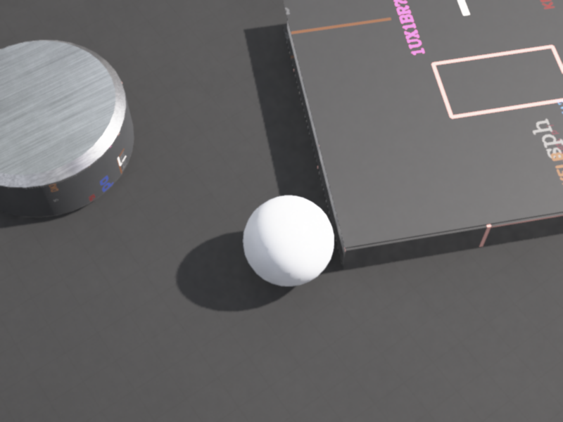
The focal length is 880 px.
Check whether the width of the ball at pixel (288,240) is under 1 inch. Write 1 for yes and 0 for no.
0
